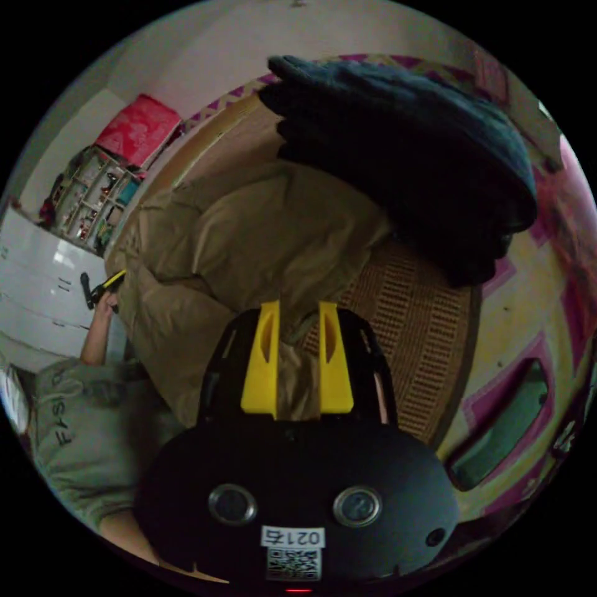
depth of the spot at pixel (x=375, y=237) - 26cm.
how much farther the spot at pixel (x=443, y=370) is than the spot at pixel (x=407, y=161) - 4cm.
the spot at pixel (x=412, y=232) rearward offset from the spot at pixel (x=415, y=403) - 4cm.
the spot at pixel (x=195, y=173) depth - 63cm.
